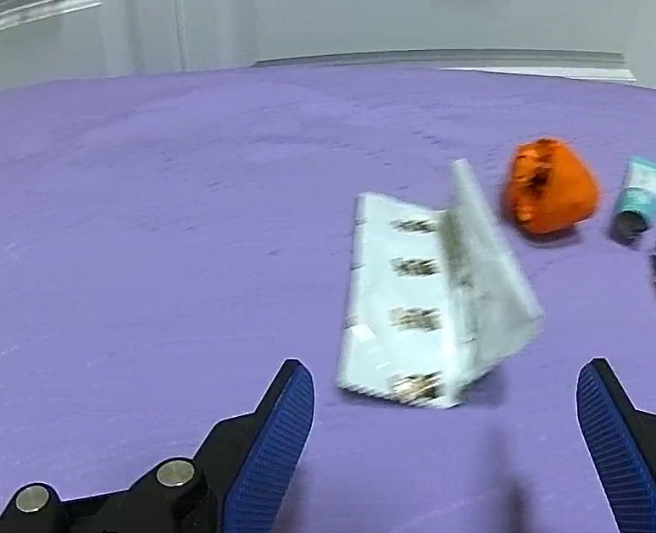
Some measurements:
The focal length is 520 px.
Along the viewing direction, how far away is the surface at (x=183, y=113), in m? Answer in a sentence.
It's about 0.34 m away.
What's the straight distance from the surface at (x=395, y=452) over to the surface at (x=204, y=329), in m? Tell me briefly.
Around 0.09 m.
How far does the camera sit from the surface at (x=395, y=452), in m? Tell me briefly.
About 0.16 m from the camera.
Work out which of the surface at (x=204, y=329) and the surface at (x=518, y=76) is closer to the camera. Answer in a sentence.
The surface at (x=204, y=329) is nearer.
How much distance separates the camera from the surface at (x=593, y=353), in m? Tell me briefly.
About 0.18 m from the camera.
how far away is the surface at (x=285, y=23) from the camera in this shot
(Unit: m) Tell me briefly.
Estimated at 0.64 m.
